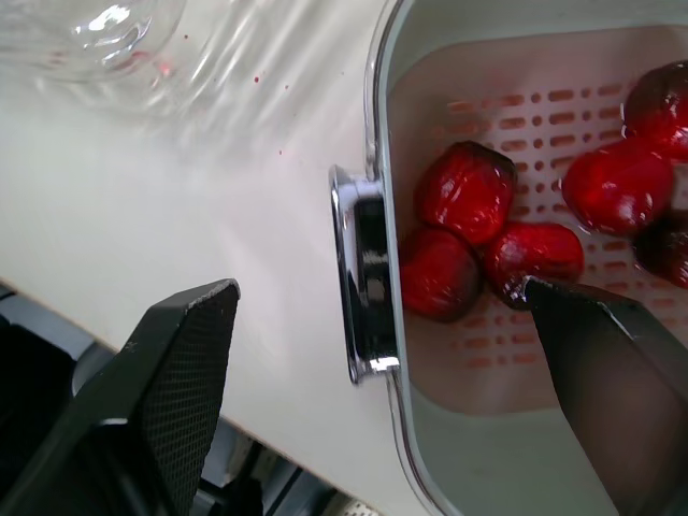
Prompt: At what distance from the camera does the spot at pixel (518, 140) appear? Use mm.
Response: 143mm from the camera.

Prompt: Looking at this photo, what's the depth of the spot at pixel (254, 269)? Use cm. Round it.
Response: Around 16cm.

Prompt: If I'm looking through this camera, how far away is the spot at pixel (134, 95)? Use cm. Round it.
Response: Approximately 15cm.

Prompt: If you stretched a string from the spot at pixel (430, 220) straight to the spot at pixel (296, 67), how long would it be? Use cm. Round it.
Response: It comes to 8cm.

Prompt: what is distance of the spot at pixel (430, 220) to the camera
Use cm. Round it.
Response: Its depth is about 14cm.

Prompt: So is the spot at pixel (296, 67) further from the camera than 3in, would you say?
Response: Yep

